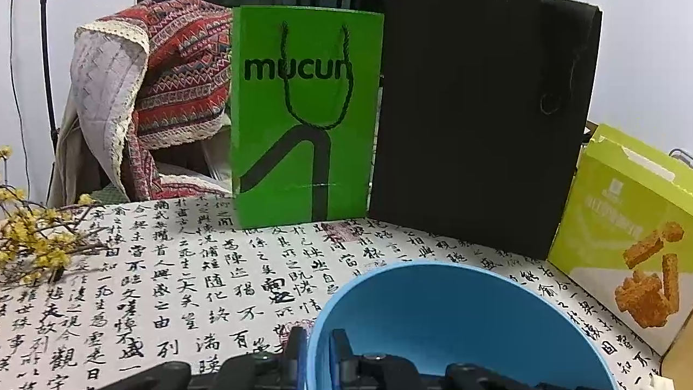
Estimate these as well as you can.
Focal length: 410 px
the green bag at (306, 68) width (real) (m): 0.180
